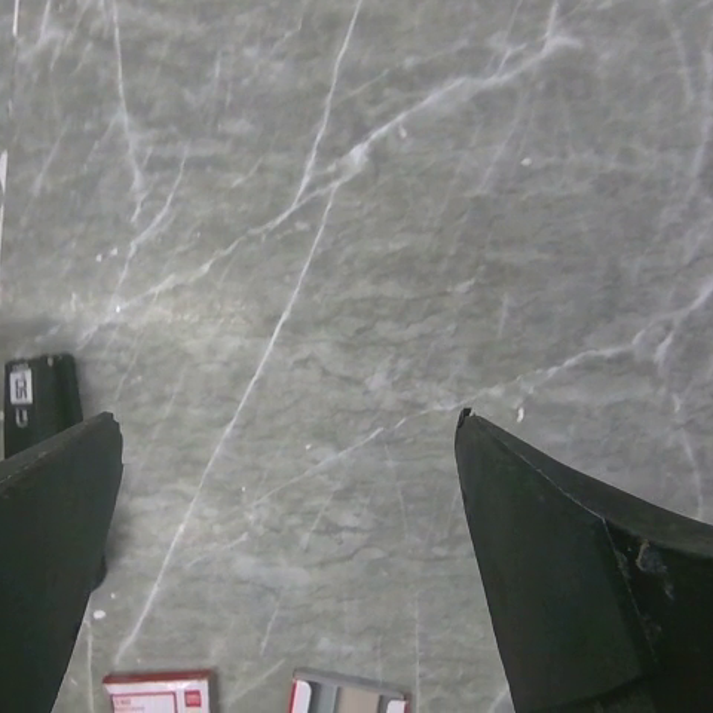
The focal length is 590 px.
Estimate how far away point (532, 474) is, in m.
0.100
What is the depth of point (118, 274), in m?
0.373
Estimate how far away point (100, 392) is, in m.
0.372
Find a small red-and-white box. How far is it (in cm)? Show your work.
Position in the image: (170, 691)
Opposite edges: (107, 691), (210, 691)
Size in the image = 210 - 107 = 103 px
Real size ≈ 6.4 cm
Distance from the camera = focal length · real size / size in the image = 590 · 6.4 / 103 = 36.7 cm
